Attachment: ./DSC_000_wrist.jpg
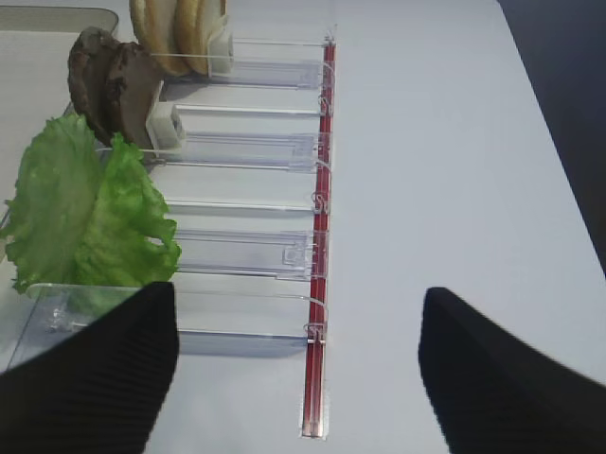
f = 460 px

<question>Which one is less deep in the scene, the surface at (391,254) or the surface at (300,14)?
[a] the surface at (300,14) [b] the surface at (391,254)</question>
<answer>b</answer>
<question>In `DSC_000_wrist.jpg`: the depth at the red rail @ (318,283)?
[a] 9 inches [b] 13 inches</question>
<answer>b</answer>
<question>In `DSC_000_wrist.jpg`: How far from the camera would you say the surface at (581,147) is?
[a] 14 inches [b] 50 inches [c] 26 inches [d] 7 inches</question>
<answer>c</answer>
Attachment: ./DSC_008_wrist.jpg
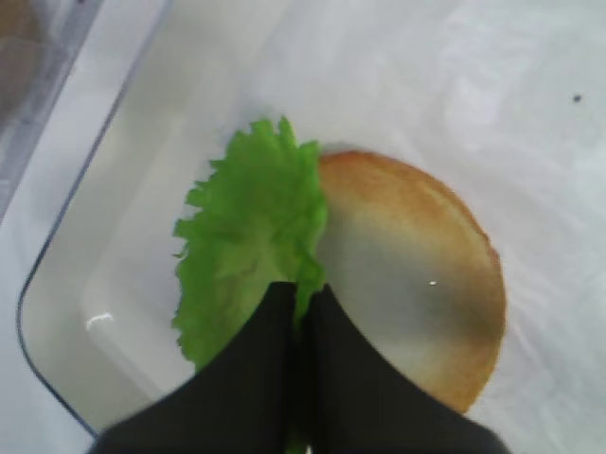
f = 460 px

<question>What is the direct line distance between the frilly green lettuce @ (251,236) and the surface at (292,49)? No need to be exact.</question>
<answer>3 inches</answer>
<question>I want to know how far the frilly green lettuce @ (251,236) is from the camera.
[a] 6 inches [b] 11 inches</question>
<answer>a</answer>
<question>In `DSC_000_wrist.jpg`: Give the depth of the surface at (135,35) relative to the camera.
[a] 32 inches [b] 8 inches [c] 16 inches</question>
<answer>c</answer>
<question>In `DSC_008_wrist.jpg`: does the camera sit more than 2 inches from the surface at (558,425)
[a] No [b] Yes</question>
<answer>b</answer>
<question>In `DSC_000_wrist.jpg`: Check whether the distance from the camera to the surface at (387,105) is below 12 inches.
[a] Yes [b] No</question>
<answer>b</answer>
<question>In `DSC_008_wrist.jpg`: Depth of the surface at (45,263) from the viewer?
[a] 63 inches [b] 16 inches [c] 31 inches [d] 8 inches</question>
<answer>d</answer>
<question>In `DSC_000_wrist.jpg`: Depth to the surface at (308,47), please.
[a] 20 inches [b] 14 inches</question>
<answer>a</answer>
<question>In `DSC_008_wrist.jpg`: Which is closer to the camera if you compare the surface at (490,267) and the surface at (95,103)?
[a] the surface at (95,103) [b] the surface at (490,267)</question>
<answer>b</answer>
